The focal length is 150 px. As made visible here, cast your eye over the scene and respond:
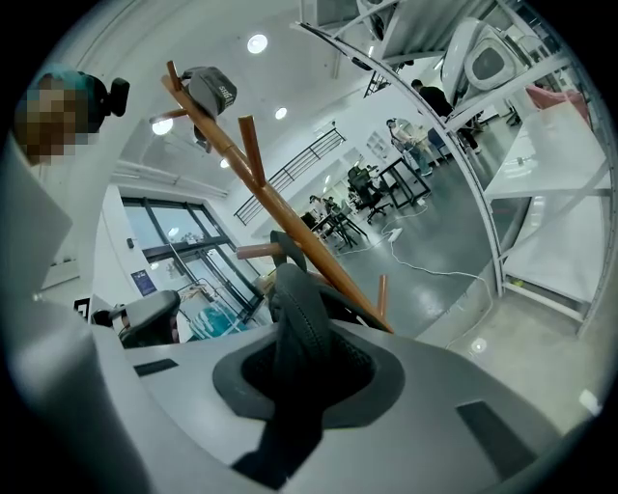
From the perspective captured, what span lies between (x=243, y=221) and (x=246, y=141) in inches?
259.79

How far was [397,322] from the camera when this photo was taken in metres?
0.761

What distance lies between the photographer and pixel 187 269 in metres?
2.788

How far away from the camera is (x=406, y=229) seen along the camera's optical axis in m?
1.625

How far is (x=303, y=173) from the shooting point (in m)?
5.591

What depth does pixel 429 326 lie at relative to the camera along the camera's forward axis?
1.884 feet

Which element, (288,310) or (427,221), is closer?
(288,310)

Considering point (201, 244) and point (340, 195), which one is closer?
point (201, 244)

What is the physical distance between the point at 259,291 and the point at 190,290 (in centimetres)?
245.1

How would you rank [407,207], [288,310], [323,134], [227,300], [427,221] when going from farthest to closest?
[323,134], [227,300], [407,207], [427,221], [288,310]

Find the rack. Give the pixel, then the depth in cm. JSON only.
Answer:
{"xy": [290, 228], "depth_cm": 21.4}

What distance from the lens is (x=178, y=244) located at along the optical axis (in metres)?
2.875

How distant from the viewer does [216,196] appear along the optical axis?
17.997 ft

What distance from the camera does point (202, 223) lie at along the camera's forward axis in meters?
4.286

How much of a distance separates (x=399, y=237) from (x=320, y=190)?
4685 millimetres

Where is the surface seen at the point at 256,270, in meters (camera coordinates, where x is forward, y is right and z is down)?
(5.397, -2.140, 0.870)

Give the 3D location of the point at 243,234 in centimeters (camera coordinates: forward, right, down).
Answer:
(570.3, -281.4, -55.2)

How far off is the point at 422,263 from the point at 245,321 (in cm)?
356.0
